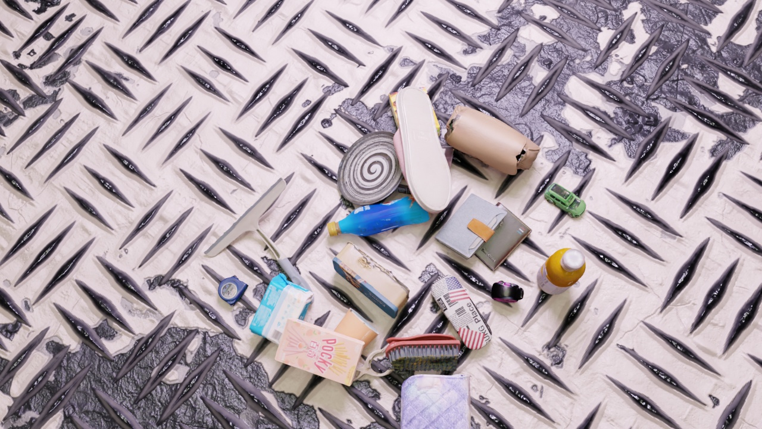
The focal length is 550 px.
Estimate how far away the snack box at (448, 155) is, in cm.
119.9
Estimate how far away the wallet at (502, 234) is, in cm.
116.1
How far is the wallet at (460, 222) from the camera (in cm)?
114.5
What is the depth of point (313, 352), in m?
1.038
